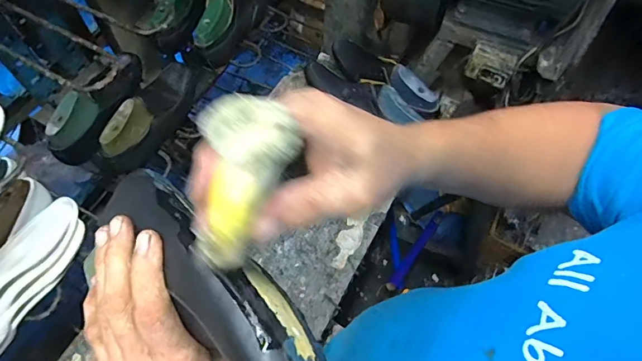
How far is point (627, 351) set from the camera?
0.204 m

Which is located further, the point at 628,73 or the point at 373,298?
the point at 373,298

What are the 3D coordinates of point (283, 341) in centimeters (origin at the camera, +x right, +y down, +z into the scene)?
(-1.9, 8.3, 22.0)

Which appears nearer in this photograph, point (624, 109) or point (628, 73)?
point (624, 109)

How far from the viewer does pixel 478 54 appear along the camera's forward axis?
0.798m

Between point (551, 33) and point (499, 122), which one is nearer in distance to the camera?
point (499, 122)

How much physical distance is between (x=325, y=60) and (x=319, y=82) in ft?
0.436

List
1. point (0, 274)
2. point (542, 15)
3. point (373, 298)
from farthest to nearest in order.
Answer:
point (373, 298) > point (542, 15) > point (0, 274)

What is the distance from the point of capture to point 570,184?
0.376 metres

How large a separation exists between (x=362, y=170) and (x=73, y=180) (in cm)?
154.8

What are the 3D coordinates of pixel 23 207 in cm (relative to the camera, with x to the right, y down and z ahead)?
(-49.2, 4.4, 70.3)

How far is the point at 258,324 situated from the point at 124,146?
62.8 cm

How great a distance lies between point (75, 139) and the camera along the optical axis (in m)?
0.757

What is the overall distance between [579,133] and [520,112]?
5.1 cm

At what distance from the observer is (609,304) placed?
0.227 metres

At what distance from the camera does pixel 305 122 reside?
0.234 meters

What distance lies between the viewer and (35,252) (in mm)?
660

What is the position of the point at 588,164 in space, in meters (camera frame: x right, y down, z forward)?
(0.223, -0.013, 0.353)

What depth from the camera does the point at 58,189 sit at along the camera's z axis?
1.464 m

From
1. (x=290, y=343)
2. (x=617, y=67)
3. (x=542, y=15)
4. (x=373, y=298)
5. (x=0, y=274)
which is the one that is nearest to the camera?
(x=290, y=343)

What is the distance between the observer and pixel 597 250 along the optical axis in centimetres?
27.1

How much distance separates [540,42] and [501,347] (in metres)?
0.729

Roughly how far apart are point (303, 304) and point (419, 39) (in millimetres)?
574
